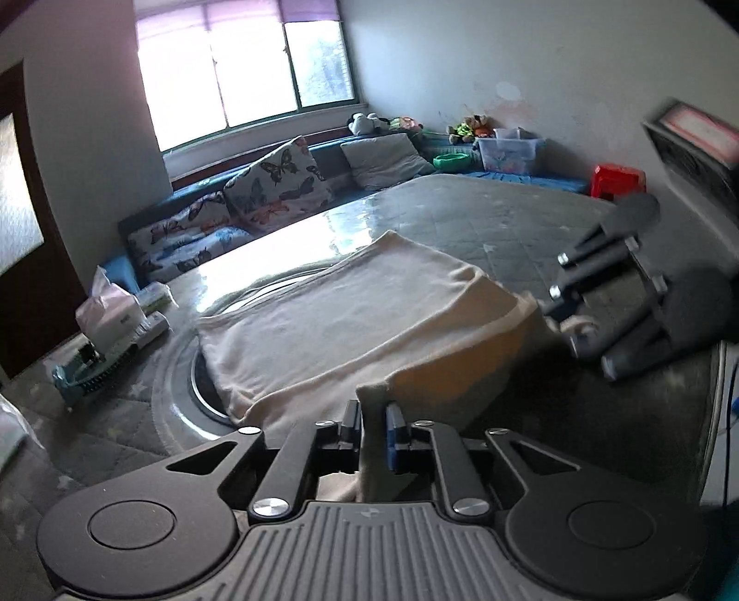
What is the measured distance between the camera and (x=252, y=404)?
243 millimetres

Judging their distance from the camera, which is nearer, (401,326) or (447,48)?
(401,326)

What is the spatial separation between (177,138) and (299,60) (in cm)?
138.4

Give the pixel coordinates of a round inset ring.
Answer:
(184, 397)

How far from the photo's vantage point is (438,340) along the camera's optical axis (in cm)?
26.3

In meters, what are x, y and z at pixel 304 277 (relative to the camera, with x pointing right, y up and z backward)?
(-0.088, 0.063, -0.439)

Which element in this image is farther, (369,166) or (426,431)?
(369,166)

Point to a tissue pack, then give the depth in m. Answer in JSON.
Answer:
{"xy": [108, 318], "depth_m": 0.355}

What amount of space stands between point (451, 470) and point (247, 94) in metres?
3.30

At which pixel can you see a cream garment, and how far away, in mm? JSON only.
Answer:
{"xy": [350, 323], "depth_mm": 332}

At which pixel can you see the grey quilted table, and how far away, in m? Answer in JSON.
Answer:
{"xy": [485, 217], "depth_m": 0.519}

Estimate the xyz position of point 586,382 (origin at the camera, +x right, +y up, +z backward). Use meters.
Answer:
(0.158, -0.041, -0.215)

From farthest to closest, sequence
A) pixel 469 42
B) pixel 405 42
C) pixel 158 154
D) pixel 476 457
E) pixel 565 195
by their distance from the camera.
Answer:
pixel 405 42
pixel 469 42
pixel 158 154
pixel 565 195
pixel 476 457

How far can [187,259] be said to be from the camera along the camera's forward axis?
1513 mm

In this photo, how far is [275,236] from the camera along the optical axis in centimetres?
61.3

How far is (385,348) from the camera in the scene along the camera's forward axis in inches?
10.44

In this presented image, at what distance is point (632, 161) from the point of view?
4.832 ft

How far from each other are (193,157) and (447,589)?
9.584 ft

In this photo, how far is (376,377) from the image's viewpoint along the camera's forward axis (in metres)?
0.24

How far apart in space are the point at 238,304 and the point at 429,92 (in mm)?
2853

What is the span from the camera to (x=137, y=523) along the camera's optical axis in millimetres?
44
